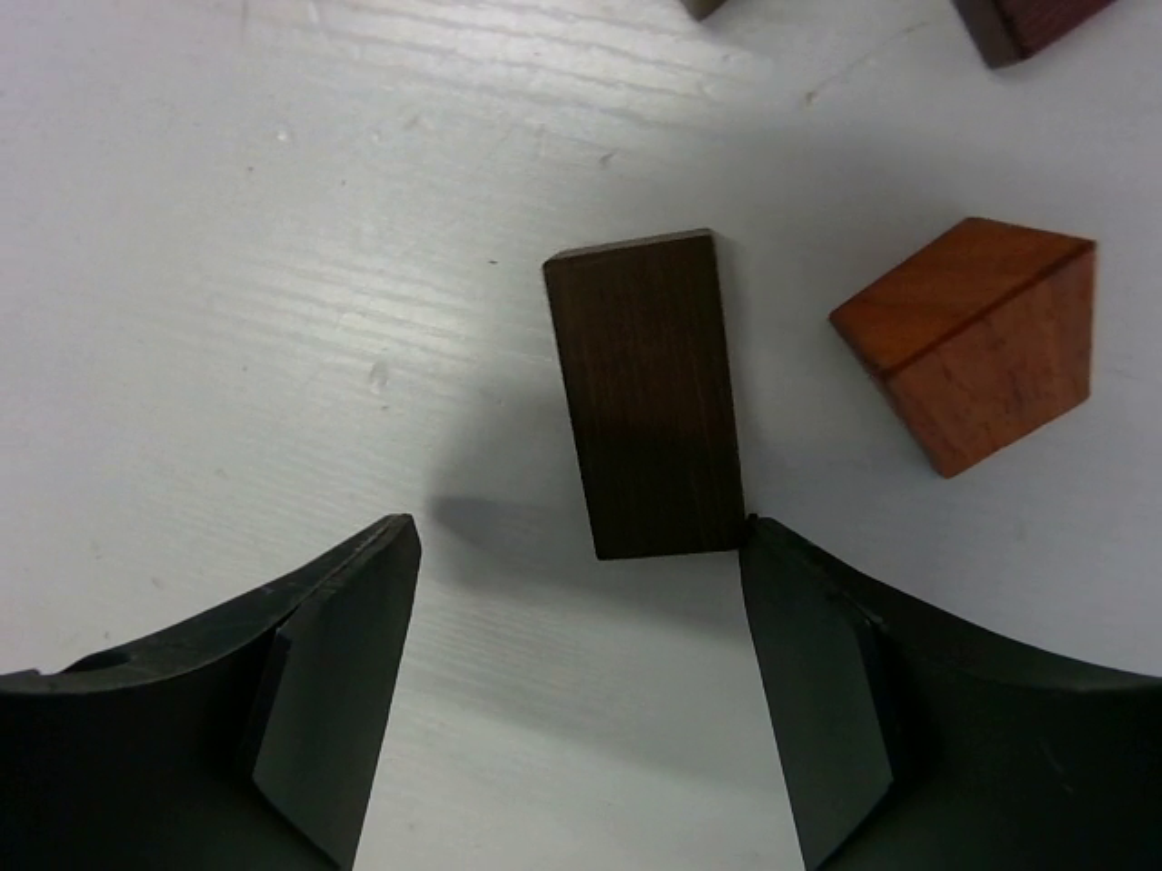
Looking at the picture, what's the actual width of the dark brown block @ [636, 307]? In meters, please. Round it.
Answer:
0.03 m
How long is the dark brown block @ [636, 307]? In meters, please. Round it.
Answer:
0.06 m
